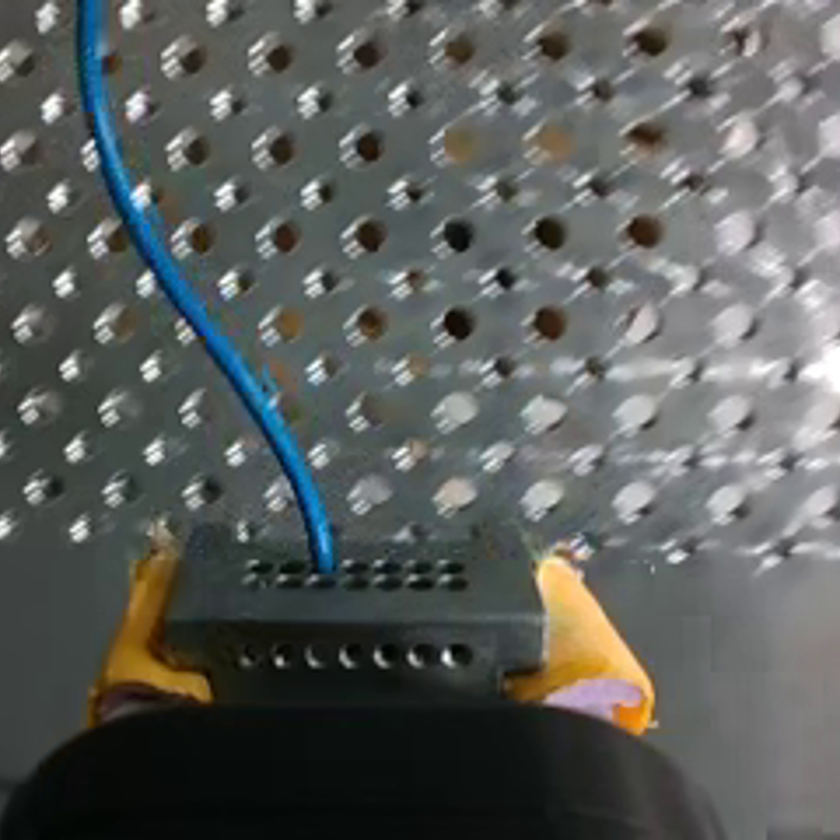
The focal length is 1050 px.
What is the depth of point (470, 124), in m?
0.230
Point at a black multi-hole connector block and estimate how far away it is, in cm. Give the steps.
Location: (411, 628)
Opposite edges: (169, 614), (544, 614)
Size in pixels = 544 − 169 = 375 px
Actual size ≈ 4.0 cm
Distance from the camera = focal length × actual size ÷ size in pixels = 1050 × 4.0 ÷ 375 = 11.2 cm
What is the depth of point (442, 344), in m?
0.238
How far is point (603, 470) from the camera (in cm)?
23.6
